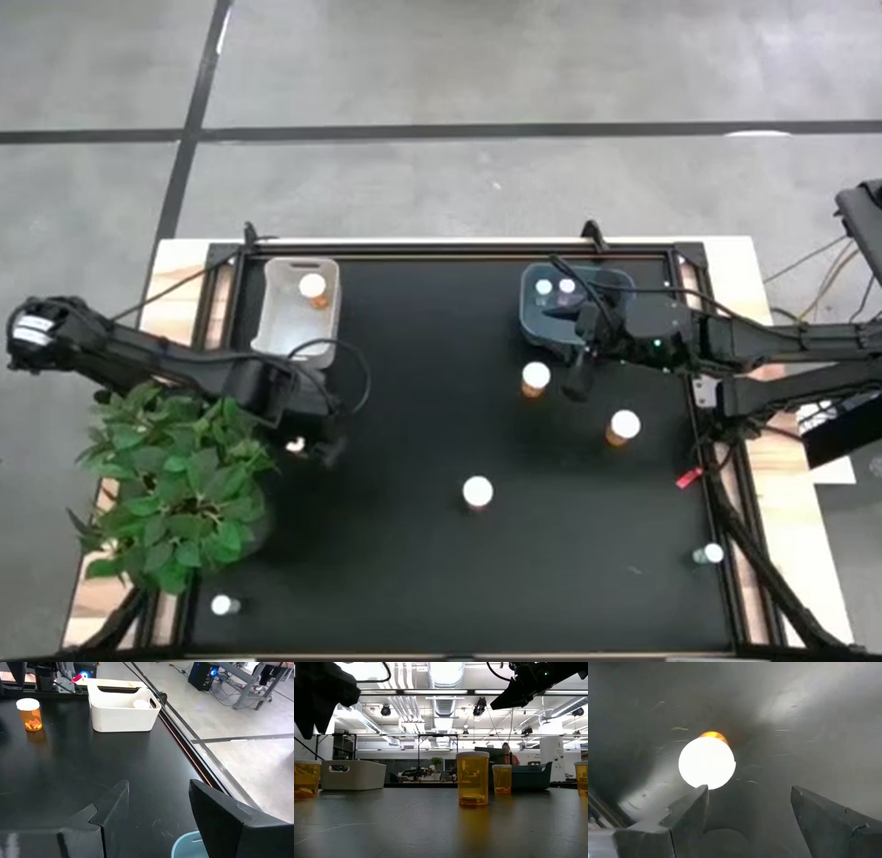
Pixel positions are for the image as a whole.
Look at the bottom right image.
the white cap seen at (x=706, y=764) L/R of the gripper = left
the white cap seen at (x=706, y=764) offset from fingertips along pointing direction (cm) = 3.7
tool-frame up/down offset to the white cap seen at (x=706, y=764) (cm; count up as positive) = 0.5
